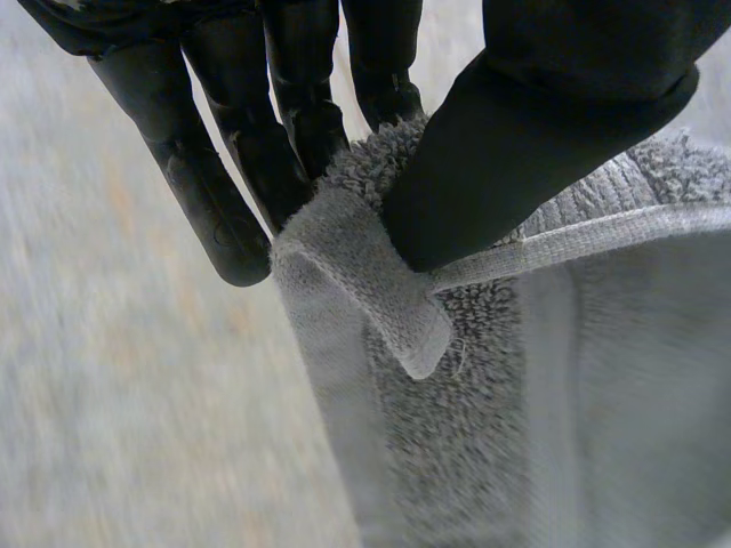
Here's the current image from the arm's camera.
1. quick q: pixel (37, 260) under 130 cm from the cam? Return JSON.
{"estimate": true}
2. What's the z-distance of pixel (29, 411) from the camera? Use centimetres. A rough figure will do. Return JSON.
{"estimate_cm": 50}
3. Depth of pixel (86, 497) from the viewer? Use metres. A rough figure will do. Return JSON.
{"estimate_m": 0.50}
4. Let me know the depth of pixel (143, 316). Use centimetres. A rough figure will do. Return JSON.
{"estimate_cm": 54}
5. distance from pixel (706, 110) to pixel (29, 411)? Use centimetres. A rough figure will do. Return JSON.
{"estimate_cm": 113}
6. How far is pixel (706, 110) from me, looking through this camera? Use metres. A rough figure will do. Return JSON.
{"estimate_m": 0.80}
